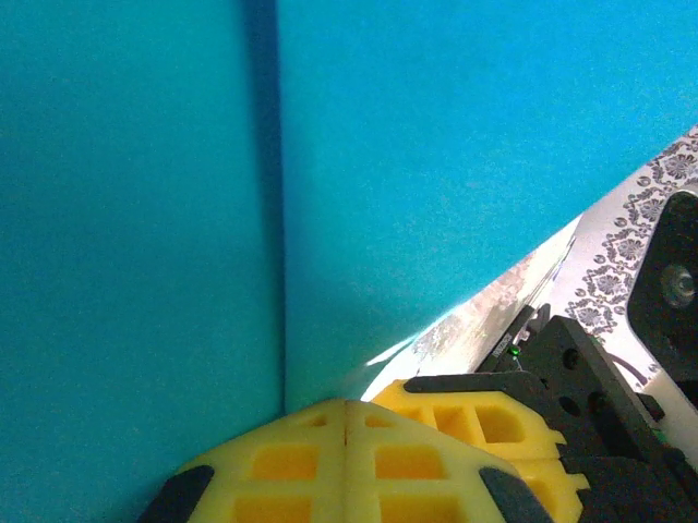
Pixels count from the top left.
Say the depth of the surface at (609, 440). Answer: 0.11 m
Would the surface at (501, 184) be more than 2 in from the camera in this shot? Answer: yes
